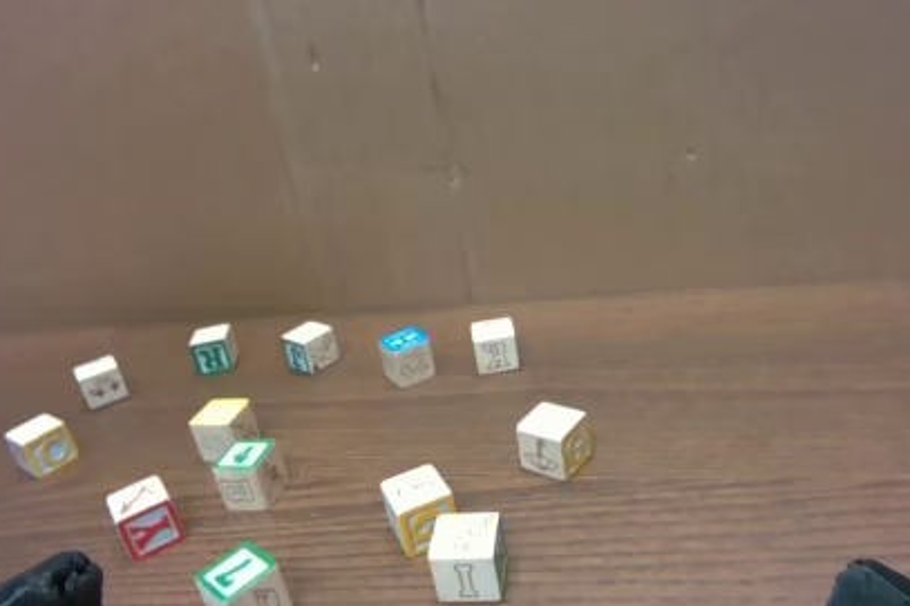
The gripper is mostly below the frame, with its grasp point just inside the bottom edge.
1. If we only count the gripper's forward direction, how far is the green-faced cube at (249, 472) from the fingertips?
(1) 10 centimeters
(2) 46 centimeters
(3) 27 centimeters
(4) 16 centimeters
3
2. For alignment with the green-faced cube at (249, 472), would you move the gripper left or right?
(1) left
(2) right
1
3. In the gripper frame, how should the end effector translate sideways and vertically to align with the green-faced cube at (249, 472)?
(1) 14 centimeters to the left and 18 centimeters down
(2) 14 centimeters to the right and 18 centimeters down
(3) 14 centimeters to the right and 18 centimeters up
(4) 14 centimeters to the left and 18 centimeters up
1
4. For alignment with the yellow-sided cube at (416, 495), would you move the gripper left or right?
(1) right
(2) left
2
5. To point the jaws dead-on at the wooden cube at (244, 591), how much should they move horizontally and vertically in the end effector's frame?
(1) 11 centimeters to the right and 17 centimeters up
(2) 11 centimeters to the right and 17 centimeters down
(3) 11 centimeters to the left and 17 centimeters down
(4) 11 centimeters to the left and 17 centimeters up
3
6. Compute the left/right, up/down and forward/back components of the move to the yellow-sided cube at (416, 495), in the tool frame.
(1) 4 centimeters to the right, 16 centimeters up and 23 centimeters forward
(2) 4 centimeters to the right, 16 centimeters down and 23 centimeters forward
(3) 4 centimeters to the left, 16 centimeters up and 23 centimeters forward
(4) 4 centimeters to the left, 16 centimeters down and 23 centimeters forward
4
